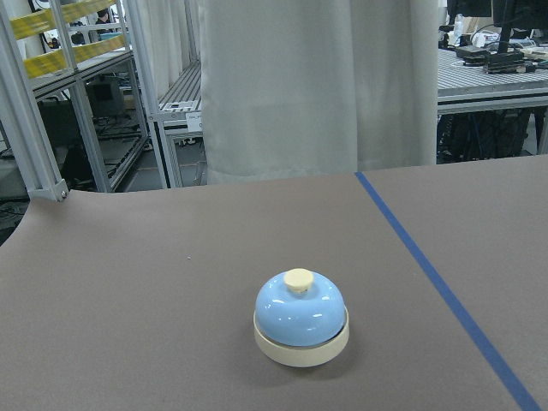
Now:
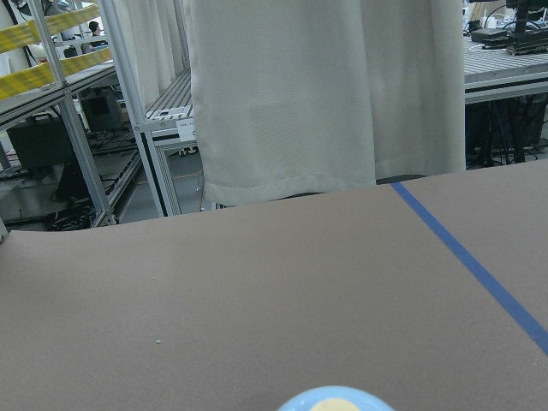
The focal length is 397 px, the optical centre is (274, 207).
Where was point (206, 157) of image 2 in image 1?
[210, 148]
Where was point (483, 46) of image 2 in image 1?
[464, 63]
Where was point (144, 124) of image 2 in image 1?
[157, 114]
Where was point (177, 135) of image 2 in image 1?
[186, 126]
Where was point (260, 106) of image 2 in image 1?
[260, 105]
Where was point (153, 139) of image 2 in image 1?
[164, 128]
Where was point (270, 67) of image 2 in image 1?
[271, 71]
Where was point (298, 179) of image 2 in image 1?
[290, 171]
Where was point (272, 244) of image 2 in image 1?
[264, 208]
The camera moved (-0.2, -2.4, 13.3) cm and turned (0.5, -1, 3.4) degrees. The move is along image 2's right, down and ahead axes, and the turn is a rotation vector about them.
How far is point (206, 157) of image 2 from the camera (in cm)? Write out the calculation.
In image 1: (210, 148)
Lens distortion: small
With the camera's turn undone = (210, 148) rotated by (-0.5, 1, -3.4) degrees = (214, 155)
Parallax in x = 214 - 206 = 8 px, too small to triangulate
Depth by eye ~ 95.2 cm
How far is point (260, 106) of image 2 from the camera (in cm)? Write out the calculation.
In image 1: (260, 105)
Lens distortion: small
With the camera's turn undone = (260, 105) rotated by (-0.5, 1, -3.4) degrees = (261, 110)
Parallax in y = 110 - 106 = 4 px, too small to triangulate
Depth by eye ~ 91.7 cm
